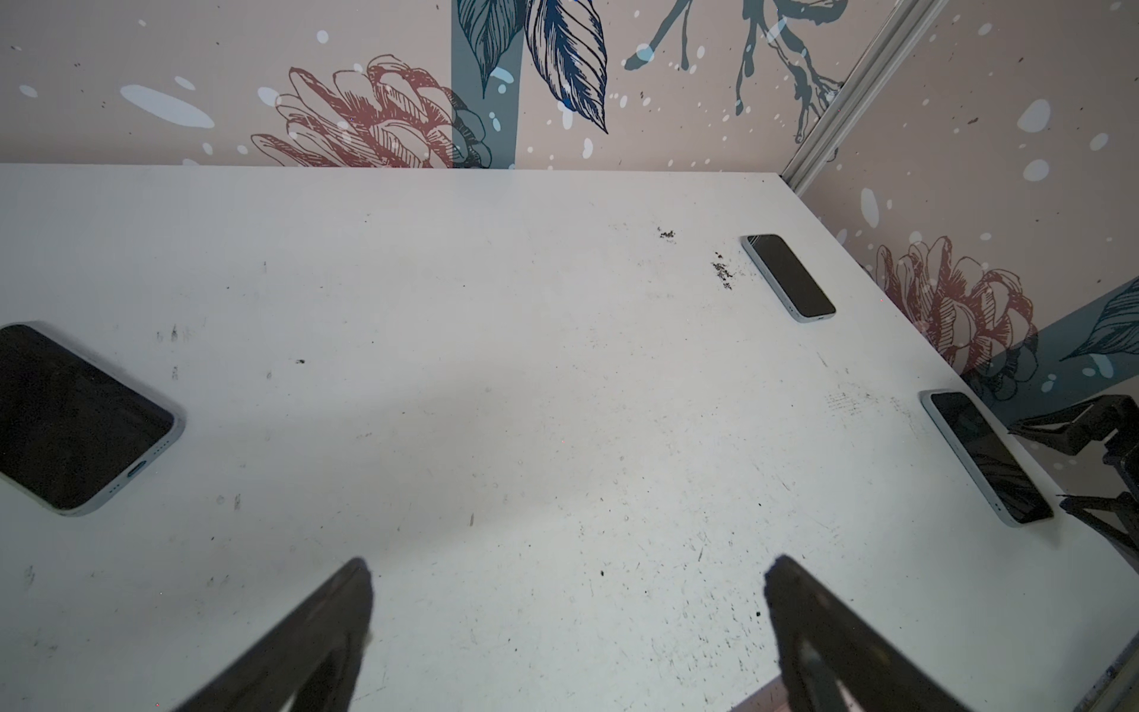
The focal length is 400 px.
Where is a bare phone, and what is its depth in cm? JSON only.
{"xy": [785, 273], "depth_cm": 57.0}
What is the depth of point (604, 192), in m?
0.590
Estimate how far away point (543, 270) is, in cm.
47.2
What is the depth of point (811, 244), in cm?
65.4
